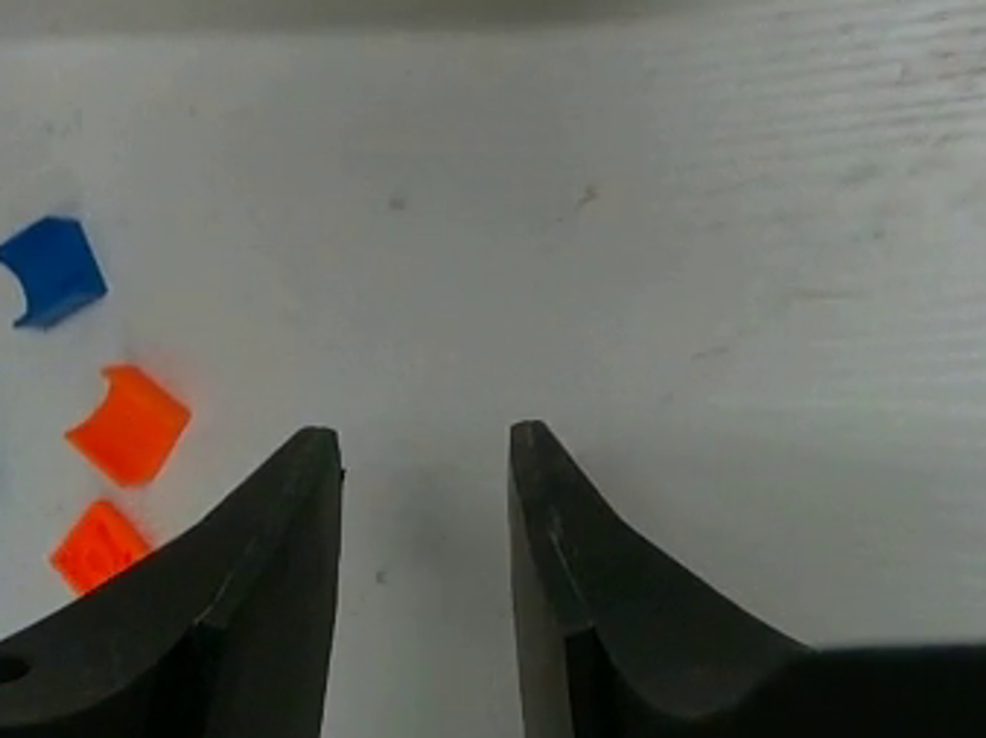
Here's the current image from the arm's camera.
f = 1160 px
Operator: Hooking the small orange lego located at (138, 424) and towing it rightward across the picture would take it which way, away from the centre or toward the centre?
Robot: Toward the centre
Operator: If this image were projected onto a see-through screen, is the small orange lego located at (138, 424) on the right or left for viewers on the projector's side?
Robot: Left
